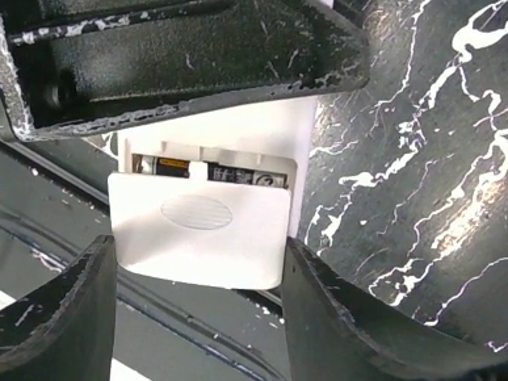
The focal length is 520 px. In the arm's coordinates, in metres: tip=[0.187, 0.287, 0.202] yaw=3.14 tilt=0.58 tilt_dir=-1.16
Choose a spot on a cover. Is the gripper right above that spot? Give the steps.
Cover: pixel (202, 229)
Spot straight below the gripper: (203, 251)
Error right in the picture ~ 0.002 m
Error up in the picture ~ 0.011 m
Picture right, in the arm's axes = (cos(yaw), sin(yaw)) = (cos(3.14), sin(3.14)) = (-1.000, 0.002)
Picture up, in the arm's axes = (-sin(yaw), cos(yaw)) = (-0.002, -1.000)
Move = error right * picture right + error up * picture up = 0.002 * (-1.000, 0.002) + 0.011 * (-0.002, -1.000) = (-0.002, -0.011) m
Target = tip + move = (0.187, 0.287) + (-0.002, -0.011) = (0.185, 0.276) m
Distance to move = sqrt((-0.002)**2 + (-0.011)**2) = 0.011 m
Lined up (within 0.02 m)? 0.011 < 0.02, so yes
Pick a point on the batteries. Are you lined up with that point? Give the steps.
Batteries: pixel (218, 174)
Spot straight below the gripper: (203, 251)
Error right in the picture ~ 0.005 m
Error up in the picture ~ 0.026 m
Picture right, in the arm's axes = (cos(yaw), sin(yaw)) = (cos(3.14), sin(3.14)) = (-1.000, 0.002)
Picture up, in the arm's axes = (-sin(yaw), cos(yaw)) = (-0.002, -1.000)
Move = error right * picture right + error up * picture up = 0.005 * (-1.000, 0.002) + 0.026 * (-0.002, -1.000) = (-0.005, -0.026) m
Target = tip + move = (0.187, 0.287) + (-0.005, -0.026) = (0.182, 0.261) m
Distance to move = sqrt((-0.005)**2 + (-0.026)**2) = 0.026 m
Lined up (within 0.02 m)? 0.026 >= 0.02, so no
